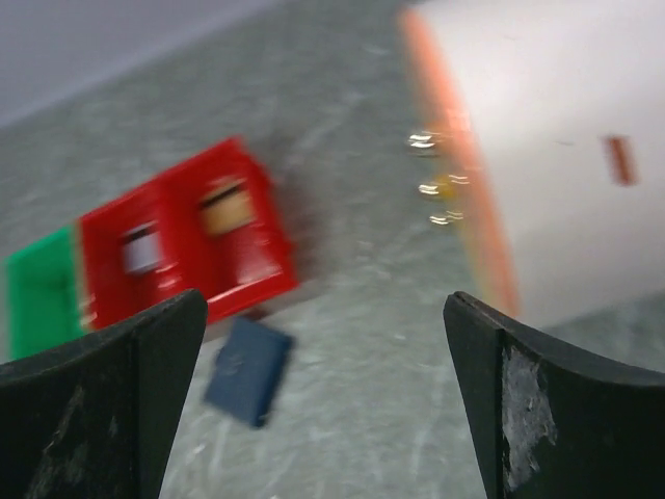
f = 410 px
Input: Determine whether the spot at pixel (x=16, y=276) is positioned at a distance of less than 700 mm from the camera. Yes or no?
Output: yes
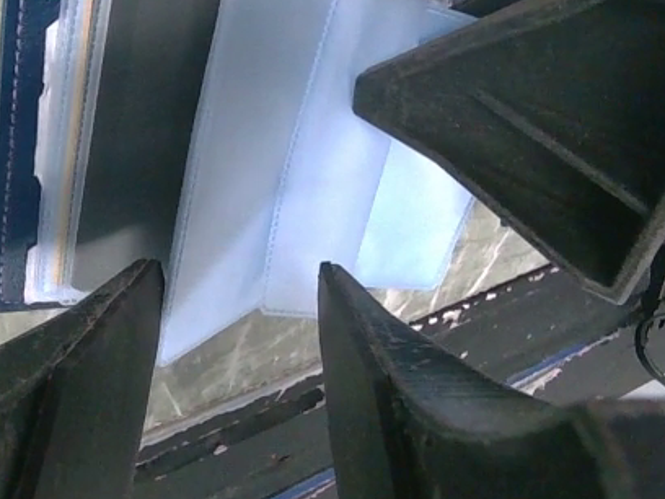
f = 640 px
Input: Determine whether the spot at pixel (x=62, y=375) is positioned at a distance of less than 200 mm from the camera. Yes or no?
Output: yes
